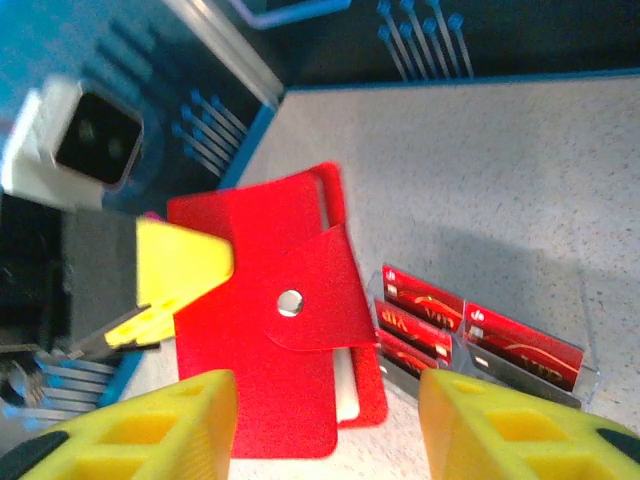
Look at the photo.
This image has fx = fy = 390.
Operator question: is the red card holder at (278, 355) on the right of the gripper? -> no
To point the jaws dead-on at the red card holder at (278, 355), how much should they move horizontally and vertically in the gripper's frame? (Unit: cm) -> left 1.8cm, then down 3.3cm
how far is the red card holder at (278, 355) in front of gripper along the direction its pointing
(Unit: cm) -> 4.8cm
